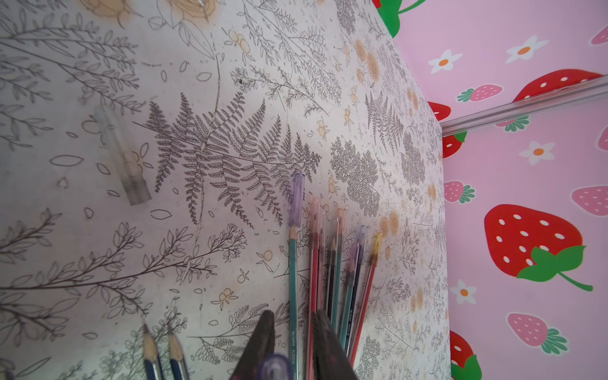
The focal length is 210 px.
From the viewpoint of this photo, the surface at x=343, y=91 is 11 in away.
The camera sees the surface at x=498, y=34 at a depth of 17 in.
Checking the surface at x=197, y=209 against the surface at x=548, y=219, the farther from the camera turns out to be the surface at x=548, y=219.
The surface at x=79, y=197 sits 4 in from the camera.
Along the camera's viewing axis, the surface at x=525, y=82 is 20 in out.
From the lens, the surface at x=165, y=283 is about 5 in away.
